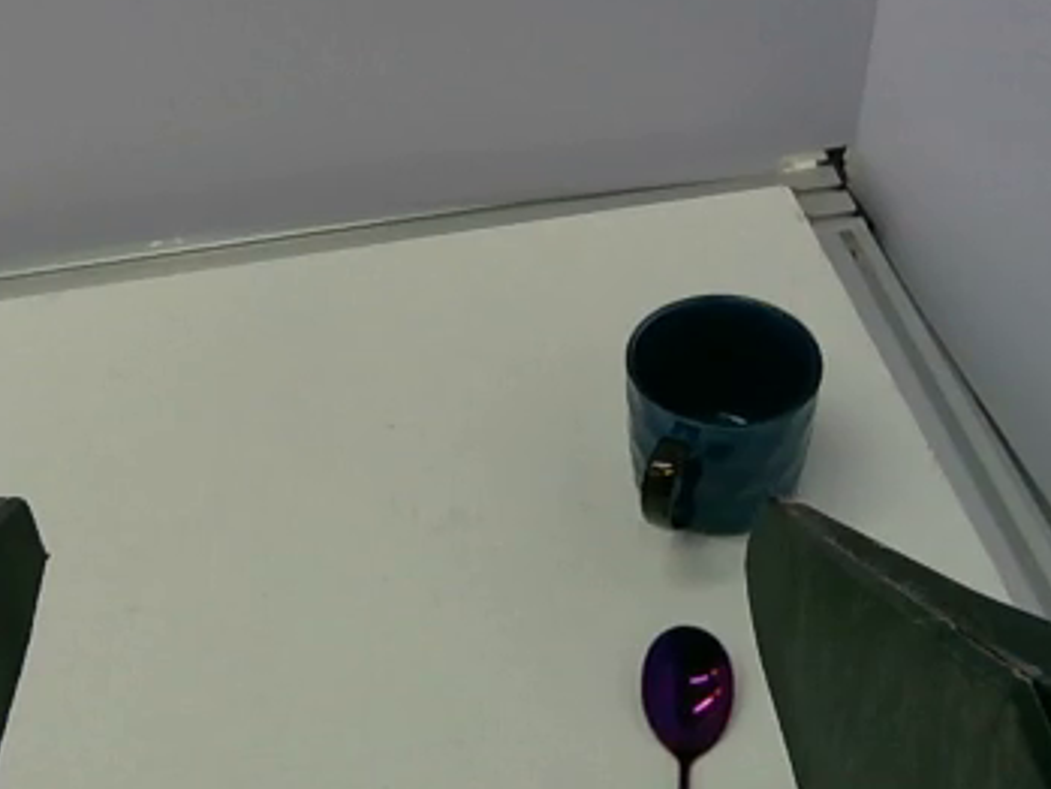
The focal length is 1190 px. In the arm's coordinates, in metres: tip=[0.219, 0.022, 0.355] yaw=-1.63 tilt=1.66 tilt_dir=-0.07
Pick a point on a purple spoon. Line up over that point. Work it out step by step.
Purple spoon: pixel (682, 757)
Spot straight below the gripper: below the picture
Offset right in the picture: about 0.075 m
Offset up in the picture: about 0.149 m
Picture right, in the arm's axes = (cos(yaw), sin(yaw)) = (cos(-1.63), sin(-1.63)) = (-0.059, -0.998)
Picture up, in the arm's axes = (-sin(yaw), cos(yaw)) = (0.998, -0.059)
Move = offset right * picture right + offset up * picture up = 0.075 * (-0.059, -0.998) + 0.149 * (0.998, -0.059) = (0.144, -0.084) m
Target = tip + move = (0.219, 0.022) + (0.144, -0.084) = (0.363, -0.062) m
Distance to move = sqrt(0.144^2 + (-0.084)^2) = 0.167 m
Lined up before the move (within 0.02 m)? 0.167 >= 0.02, so no
